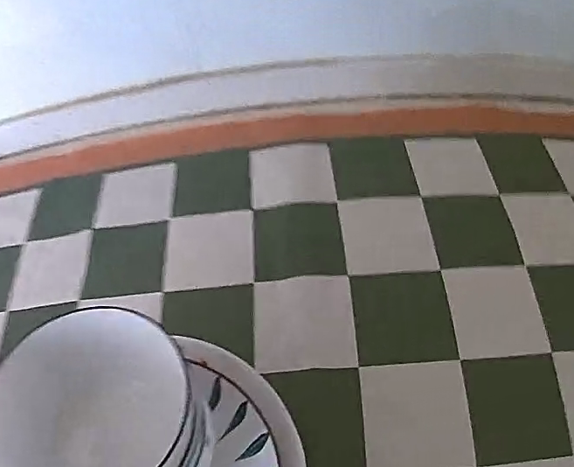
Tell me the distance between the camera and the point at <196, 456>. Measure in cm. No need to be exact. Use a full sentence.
The point at <196, 456> sits 25 cm from the camera.
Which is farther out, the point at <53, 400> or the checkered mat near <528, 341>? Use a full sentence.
Ranking the point at <53, 400> and the checkered mat near <528, 341> by depth, the farther comes out as the checkered mat near <528, 341>.
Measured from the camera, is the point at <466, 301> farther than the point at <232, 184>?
No.
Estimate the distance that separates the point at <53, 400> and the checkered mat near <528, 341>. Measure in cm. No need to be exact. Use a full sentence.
In the real scene, the point at <53, 400> and the checkered mat near <528, 341> are separated by 32 cm, point to point.
